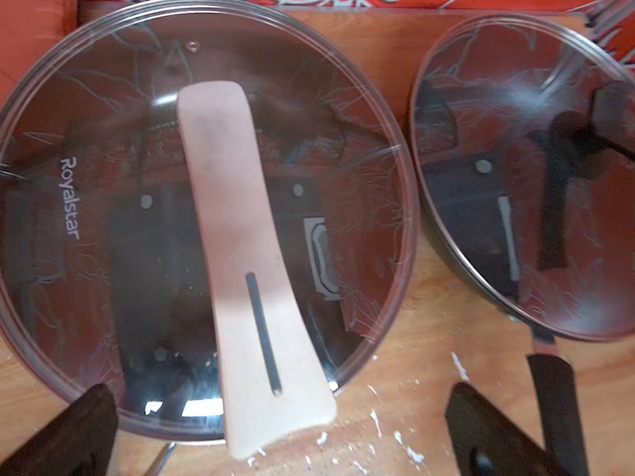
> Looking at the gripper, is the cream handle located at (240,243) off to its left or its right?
It's left for the cream handle.
